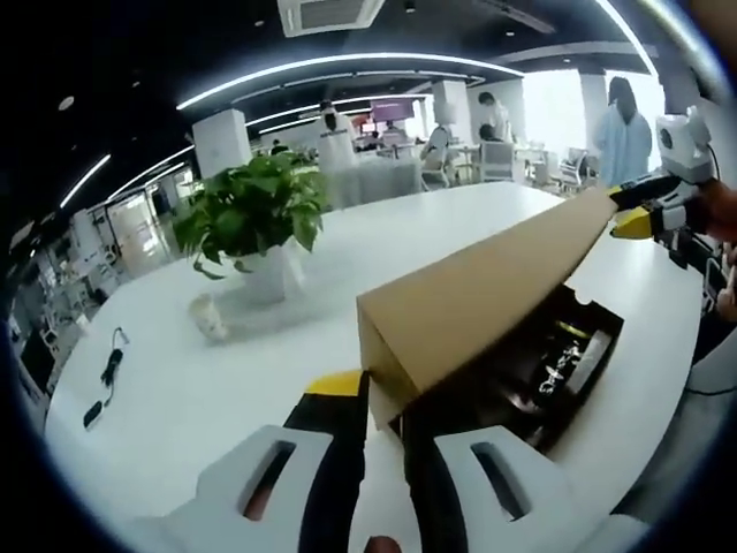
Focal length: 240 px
The brown cardboard lid located at (x=485, y=289) or the potted green plant located at (x=256, y=212): which one is farther away from the camera?
The potted green plant.
how far away is the small cup located at (x=207, y=315) from the camera in this shot
Answer in m. Round it.
0.38 m.
So which is further, the surface at (x=191, y=282) or the surface at (x=286, y=258)?
The surface at (x=191, y=282).
What depth would a depth sensor at the camera report for the surface at (x=455, y=190), in m? Round it.
1.09 m.
Find the depth of the surface at (x=236, y=338). Answer in m. Round it.
0.41 m.
The surface at (x=443, y=148) closer than the surface at (x=185, y=143)? Yes or no?
Yes.
